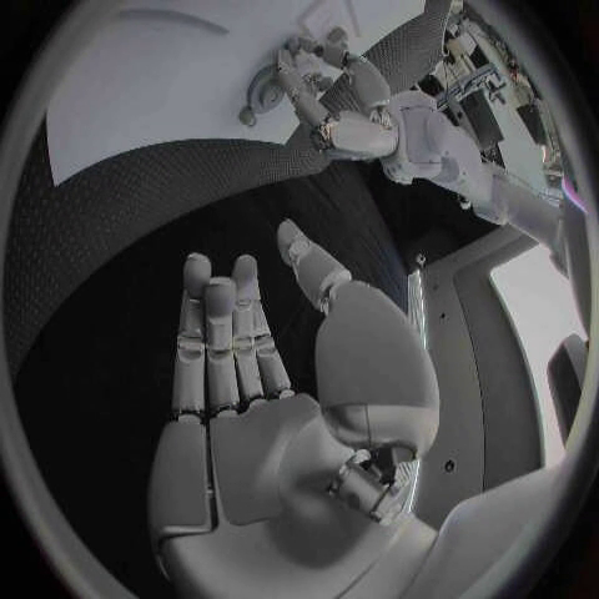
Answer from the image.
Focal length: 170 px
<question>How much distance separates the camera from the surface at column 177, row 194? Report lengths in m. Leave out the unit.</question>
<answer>0.209</answer>
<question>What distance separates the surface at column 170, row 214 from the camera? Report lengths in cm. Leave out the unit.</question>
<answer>22.6</answer>
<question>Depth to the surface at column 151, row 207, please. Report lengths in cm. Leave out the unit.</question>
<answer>18.0</answer>
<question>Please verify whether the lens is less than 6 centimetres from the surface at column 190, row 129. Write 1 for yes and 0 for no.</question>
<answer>0</answer>
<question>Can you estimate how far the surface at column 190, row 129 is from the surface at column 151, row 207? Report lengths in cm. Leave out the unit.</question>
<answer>11.3</answer>
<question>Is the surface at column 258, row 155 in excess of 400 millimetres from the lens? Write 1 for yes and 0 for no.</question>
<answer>0</answer>
